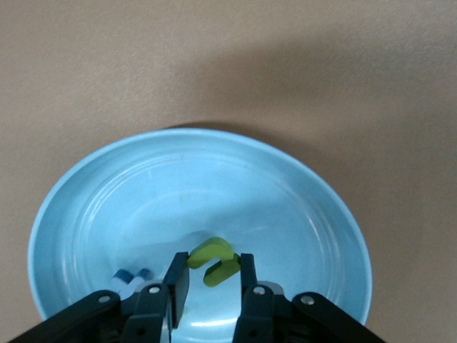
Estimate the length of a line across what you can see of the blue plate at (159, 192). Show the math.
Actual span: about 17.3 cm
Edge pixels: (35, 221), (357, 227)
Apparent span = sqrt((357 - 35)^2 + (227 - 221)^2) = 322 px
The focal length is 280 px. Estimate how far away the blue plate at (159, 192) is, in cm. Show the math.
Distance = focal length * actual span / apparent span = 280 * 17.3 / 322 = 15.0 cm
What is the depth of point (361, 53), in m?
0.142
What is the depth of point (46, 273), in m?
0.168
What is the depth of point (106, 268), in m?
0.183
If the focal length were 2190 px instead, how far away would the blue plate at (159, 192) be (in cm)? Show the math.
Distance = focal length * actual span / apparent span = 2190 * 17.3 / 322 = 117.7 cm
